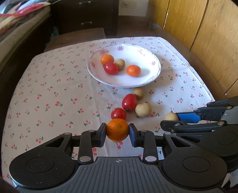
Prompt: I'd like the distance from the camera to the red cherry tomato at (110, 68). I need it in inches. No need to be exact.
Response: 10

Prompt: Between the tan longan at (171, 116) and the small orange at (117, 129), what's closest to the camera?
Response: small orange

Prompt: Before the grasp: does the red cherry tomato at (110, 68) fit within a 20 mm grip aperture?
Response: No

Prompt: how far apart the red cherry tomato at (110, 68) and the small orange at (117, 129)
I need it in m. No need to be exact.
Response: 0.16

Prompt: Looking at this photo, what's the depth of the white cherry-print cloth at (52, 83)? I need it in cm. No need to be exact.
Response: 26

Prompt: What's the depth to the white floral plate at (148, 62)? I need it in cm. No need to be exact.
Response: 29

